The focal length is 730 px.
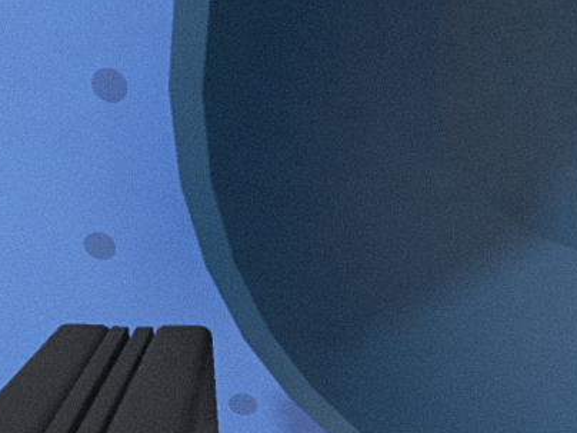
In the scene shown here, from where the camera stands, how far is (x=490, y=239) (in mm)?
98

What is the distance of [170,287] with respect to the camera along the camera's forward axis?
0.115 meters

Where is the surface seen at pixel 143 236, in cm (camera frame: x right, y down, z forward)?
(-2.2, 0.3, 11.1)

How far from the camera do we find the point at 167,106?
101 mm

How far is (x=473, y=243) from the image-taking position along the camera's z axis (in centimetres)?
9.8

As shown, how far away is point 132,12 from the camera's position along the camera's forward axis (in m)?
0.095

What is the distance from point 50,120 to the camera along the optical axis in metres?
0.104

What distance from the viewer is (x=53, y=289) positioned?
0.118 meters

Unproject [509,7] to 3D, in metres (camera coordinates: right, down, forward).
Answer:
(0.026, -0.025, 0.086)

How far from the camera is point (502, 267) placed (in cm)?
9.9

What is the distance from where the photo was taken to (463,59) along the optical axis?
0.089 metres

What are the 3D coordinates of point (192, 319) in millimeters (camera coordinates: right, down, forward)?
(-15, 16, 118)
